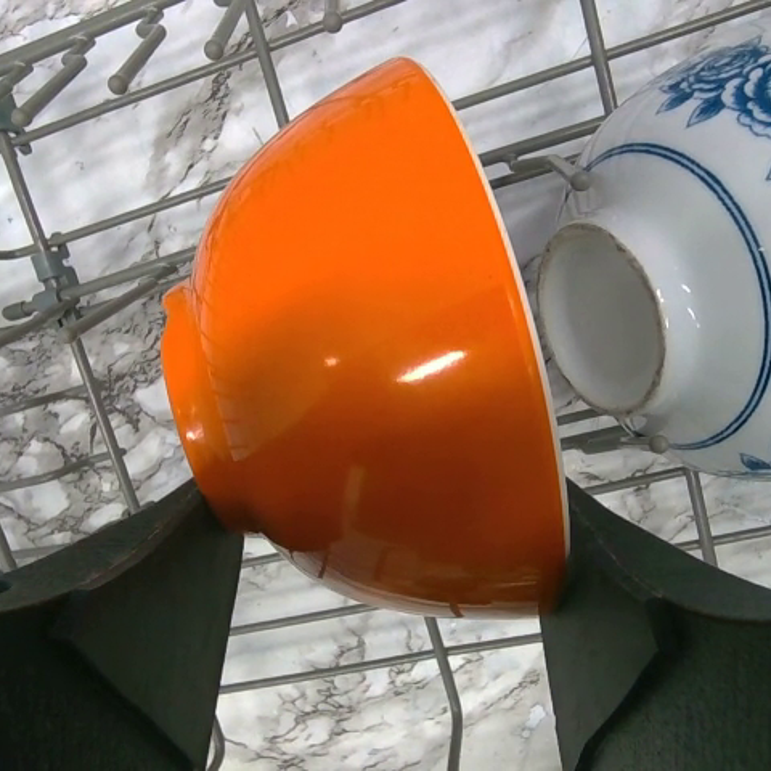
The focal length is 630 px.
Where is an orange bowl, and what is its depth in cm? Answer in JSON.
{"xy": [358, 397], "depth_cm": 9.8}
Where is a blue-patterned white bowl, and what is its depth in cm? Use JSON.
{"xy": [734, 273], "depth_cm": 12.3}
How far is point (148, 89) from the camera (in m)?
0.237
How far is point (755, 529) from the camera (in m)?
0.258
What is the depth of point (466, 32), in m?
0.241
